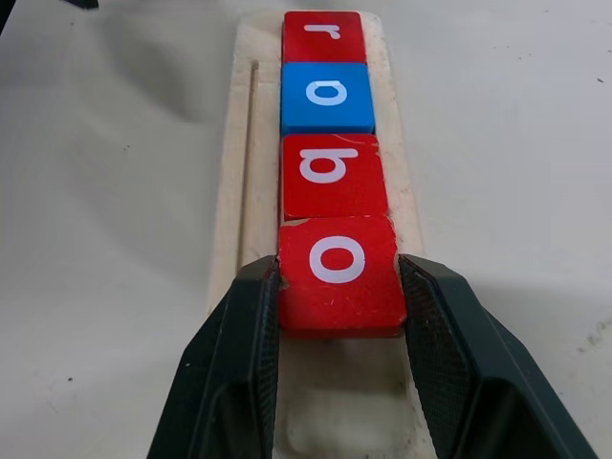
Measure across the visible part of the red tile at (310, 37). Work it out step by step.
Actual size ≈ 3.0 cm
Opposite edges: (283, 37), (362, 37)
Size in the image = 362 - 283 = 79 px
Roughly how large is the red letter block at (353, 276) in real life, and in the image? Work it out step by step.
Actual size ≈ 2.8 cm
Opposite edges: (283, 278), (398, 276)
Size in the image = √((398 - 283)² + (278 - 276)²) = 115 px
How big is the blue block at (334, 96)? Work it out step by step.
Actual size ≈ 3.0 cm
Opposite edges: (281, 98), (371, 96)
Size in the image = √((371 - 281)² + (98 - 96)²) = 90 px
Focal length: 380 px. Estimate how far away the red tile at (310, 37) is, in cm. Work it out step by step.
Depth = focal length × actual size / size in the image = 380 × 3.0 / 79 = 14.4 cm
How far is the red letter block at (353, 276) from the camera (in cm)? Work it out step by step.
Depth = focal length × actual size / size in the image = 380 × 2.8 / 115 = 9.3 cm
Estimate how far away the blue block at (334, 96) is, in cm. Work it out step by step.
Depth = focal length × actual size / size in the image = 380 × 3.0 / 90 = 12.7 cm
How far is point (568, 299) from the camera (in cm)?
10.5
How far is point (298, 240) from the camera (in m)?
0.10
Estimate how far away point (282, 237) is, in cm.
9.8
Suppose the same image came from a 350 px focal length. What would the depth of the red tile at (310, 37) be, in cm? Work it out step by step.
Depth = focal length × actual size / size in the image = 350 × 3.0 / 79 = 13.3 cm
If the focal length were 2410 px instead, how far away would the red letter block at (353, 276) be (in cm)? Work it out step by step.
Depth = focal length × actual size / size in the image = 2410 × 2.8 / 115 = 58.7 cm
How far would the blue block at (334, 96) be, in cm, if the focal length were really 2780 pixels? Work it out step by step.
Depth = focal length × actual size / size in the image = 2780 × 3.0 / 90 = 92.7 cm
